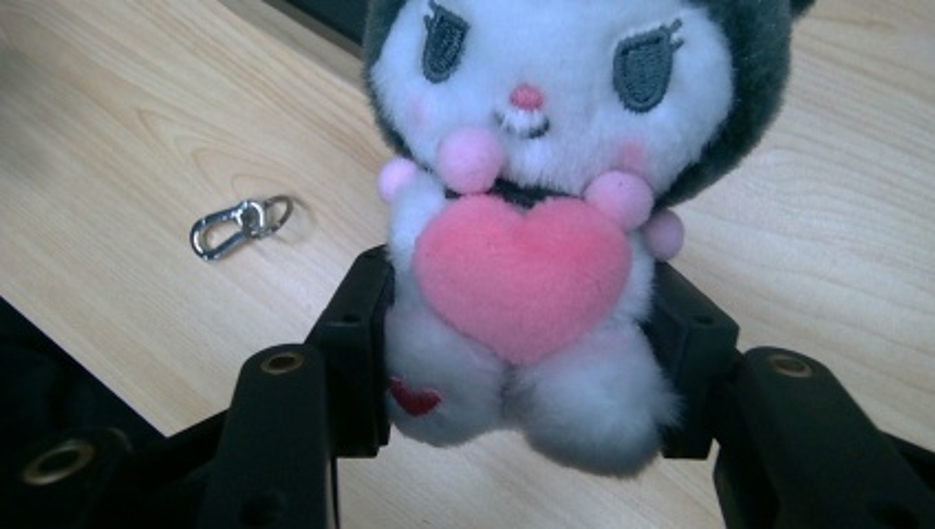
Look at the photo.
If someone who confuses left with right were asked to point at the object on the left here, which would they point at, the plush toy or the clip?
A: the plush toy B: the clip
A: the plush toy
If the lens is focused on the clip, should I tell the photographer to turn the focus nearer or farther to sharpen the plush toy?
A: nearer B: farther
A: nearer
Relative to the plush toy, does the clip belong to the foreground or the background of the shot?
A: the foreground B: the background
B: the background
To turn away from the clip, should the wrist camera pan left or right?
A: right B: left
A: right
